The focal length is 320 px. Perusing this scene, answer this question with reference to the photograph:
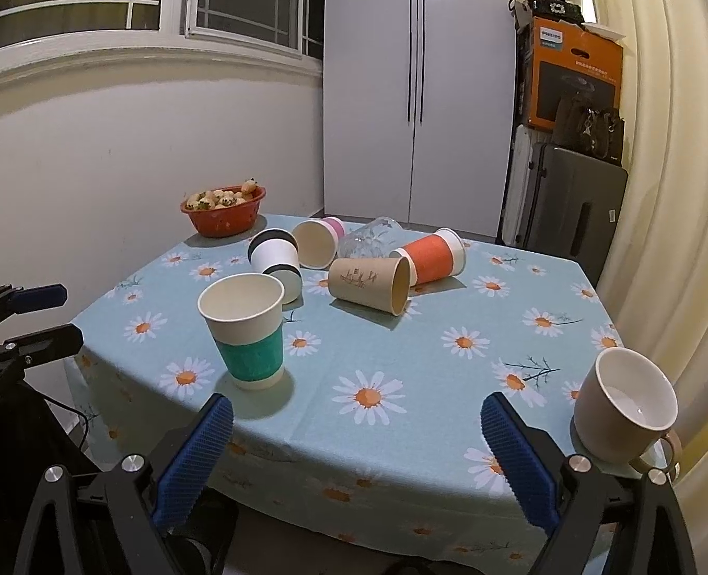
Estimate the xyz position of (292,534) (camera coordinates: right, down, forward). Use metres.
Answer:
(-0.121, 0.472, 0.476)

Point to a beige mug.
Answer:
(625, 405)

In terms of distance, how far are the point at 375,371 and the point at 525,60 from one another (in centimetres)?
159.1

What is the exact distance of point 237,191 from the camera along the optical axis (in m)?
0.690

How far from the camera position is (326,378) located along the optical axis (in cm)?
29.8

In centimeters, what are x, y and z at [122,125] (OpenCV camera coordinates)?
(-59.0, -43.1, 58.3)

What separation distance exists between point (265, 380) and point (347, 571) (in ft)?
1.482

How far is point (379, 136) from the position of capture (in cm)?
158.5

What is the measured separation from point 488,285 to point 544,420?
0.247 m

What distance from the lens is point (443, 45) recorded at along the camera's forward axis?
1226 millimetres

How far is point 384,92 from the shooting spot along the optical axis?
145.3cm

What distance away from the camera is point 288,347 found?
0.336m

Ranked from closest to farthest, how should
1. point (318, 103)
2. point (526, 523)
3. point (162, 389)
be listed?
point (526, 523) < point (162, 389) < point (318, 103)

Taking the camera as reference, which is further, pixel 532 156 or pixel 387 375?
pixel 532 156

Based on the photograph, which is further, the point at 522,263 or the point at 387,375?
the point at 522,263

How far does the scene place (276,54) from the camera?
1.101 metres

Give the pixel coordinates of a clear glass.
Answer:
(369,238)

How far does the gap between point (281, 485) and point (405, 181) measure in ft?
5.354

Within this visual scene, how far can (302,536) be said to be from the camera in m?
0.472
